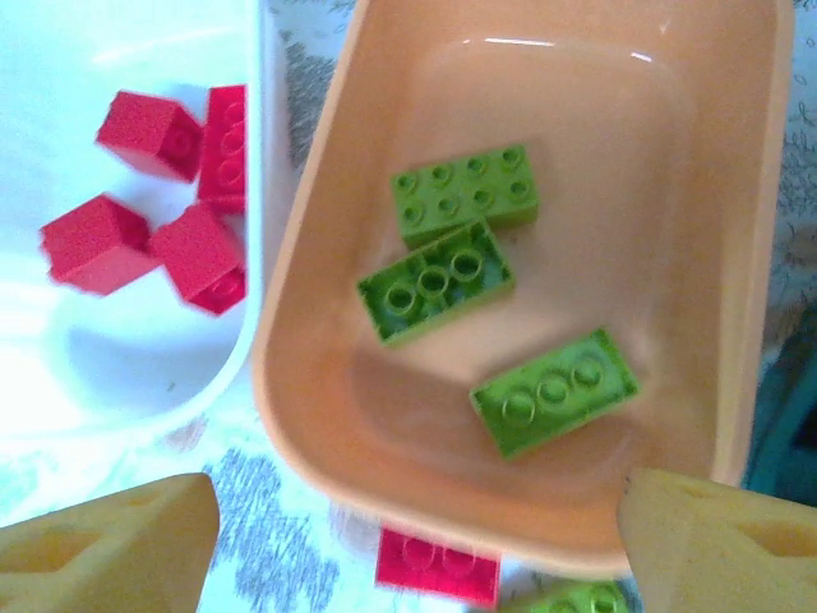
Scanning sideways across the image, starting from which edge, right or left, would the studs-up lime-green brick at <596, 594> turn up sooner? Right.
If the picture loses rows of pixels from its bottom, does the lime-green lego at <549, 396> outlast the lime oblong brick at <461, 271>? No.
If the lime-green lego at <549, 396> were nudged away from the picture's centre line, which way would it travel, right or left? Right.
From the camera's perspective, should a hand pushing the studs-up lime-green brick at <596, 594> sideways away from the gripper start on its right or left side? Left.
